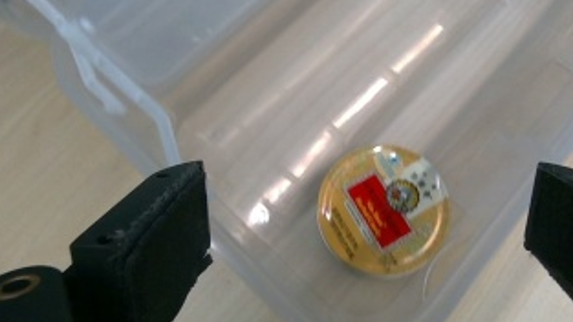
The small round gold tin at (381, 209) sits 20.9 centimeters from the camera.
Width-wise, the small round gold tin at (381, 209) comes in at 6.9 centimeters.
